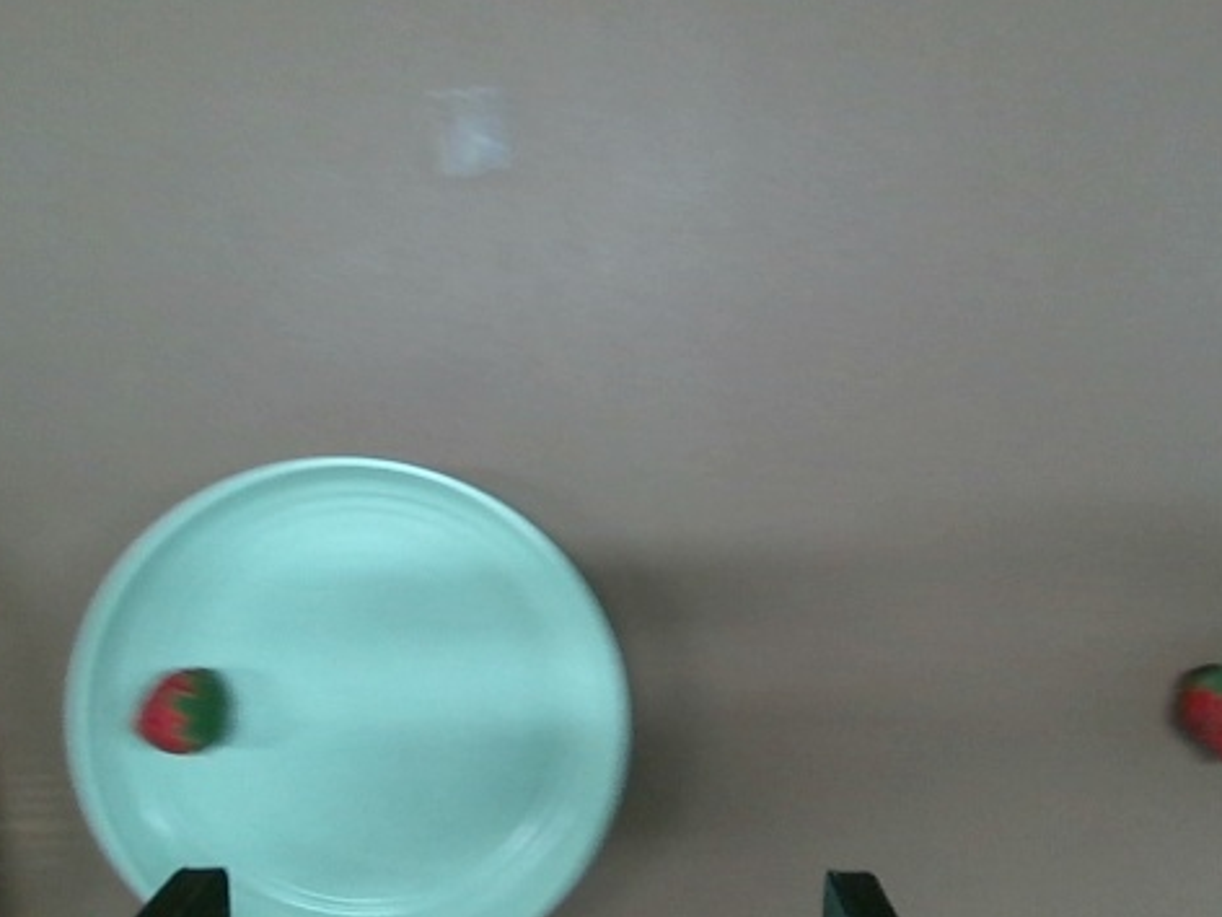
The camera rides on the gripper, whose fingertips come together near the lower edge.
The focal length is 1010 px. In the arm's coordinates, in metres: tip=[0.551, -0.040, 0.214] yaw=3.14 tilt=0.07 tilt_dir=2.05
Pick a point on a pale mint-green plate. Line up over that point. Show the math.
Pale mint-green plate: pixel (410, 793)
Going straight down, the gripper lands at: (546, 597)
Error right in the image ≈ -0.055 m
Error up in the image ≈ -0.077 m
Image right, in the arm's axes = (cos(yaw), sin(yaw)) = (cos(3.14), sin(3.14)) = (-1.000, 0.002)
Image up, in the arm's axes = (-sin(yaw), cos(yaw)) = (-0.002, -1.000)
Move = error right × image right + error up × image up = -0.055 × (-1.000, 0.002) + (-0.077) × (-0.002, -1.000) = (0.055, 0.077) m
Target = tip + move = (0.551, -0.040) + (0.055, 0.077) = (0.606, 0.037) m
Length of the move = √(0.055² + 0.077²) = 0.095 m
Lined up already (within 0.02 m)? 0.095 ≥ 0.02, so no
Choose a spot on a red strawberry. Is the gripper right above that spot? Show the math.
Red strawberry: pixel (185, 711)
Going straight down, the gripper lands at: (546, 597)
Error right in the image ≈ -0.128 m
Error up in the image ≈ -0.033 m
Image right, in the arm's axes = (cos(yaw), sin(yaw)) = (cos(3.14), sin(3.14)) = (-1.000, 0.002)
Image up, in the arm's axes = (-sin(yaw), cos(yaw)) = (-0.002, -1.000)
Move = error right × image right + error up × image up = -0.128 × (-1.000, 0.002) + (-0.033) × (-0.002, -1.000) = (0.128, 0.033) m
Target = tip + move = (0.551, -0.040) + (0.128, 0.033) = (0.679, -0.007) m
Length of the move = √(0.128² + 0.033²) = 0.132 m
Lined up (within 0.02 m)? 0.132 ≥ 0.02, so no
